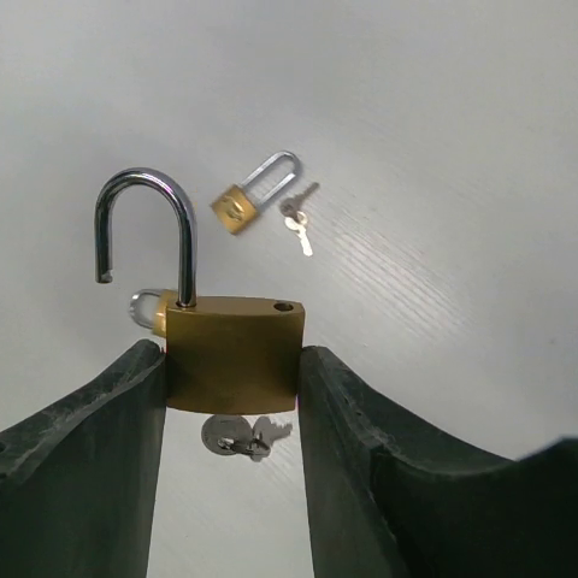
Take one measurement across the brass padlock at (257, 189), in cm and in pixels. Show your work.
Actual span ≈ 7.6 cm
Edge pixels: (220, 222), (295, 156)
Span in the image = √((295 - 220)² + (222 - 156)²) = 100 px
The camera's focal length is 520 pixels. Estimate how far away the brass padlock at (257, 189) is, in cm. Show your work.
Distance = focal length × actual span / span in the image = 520 × 7.6 / 100 = 39.5 cm
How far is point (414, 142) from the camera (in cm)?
36.6
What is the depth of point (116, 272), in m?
0.43
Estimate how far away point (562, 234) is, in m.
0.33
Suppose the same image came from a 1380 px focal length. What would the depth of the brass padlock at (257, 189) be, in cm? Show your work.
Distance = focal length × actual span / span in the image = 1380 × 7.6 / 100 = 104.9 cm
